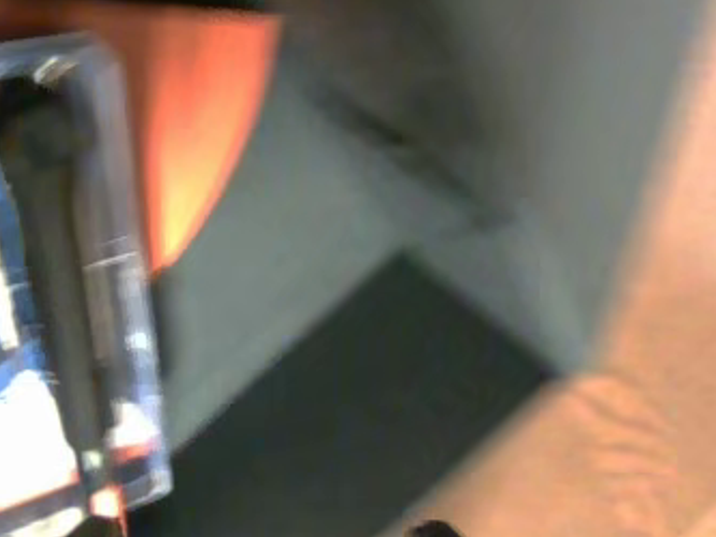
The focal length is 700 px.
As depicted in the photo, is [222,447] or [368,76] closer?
[368,76]

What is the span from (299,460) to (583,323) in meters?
0.093

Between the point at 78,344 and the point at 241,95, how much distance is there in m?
0.069

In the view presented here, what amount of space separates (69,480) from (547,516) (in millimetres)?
406

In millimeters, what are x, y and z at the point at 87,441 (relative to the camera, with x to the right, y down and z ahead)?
(-68, 43, 166)

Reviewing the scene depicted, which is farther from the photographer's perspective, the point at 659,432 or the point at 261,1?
the point at 659,432

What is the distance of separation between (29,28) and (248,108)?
2.12 inches

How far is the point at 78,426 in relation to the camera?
0.162 meters

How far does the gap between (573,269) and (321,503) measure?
0.097 m

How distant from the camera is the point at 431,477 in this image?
0.197m

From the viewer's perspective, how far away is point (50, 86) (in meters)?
0.124

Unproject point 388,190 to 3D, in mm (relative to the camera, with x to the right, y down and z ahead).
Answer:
(9, -25, 229)

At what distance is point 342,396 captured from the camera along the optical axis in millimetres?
222

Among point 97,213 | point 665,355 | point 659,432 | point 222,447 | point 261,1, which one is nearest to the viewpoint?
point 97,213

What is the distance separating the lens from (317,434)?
218 mm

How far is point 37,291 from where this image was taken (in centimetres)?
13.9

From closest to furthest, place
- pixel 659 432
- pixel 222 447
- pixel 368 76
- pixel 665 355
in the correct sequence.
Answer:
pixel 368 76 < pixel 222 447 < pixel 665 355 < pixel 659 432

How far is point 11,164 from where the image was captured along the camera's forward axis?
12.1cm

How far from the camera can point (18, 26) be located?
127 millimetres

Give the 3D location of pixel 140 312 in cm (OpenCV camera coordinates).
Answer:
(-5.2, 1.0, 16.1)

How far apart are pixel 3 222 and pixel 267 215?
87 mm

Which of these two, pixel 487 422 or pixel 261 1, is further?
pixel 487 422

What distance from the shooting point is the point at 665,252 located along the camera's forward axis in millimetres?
375
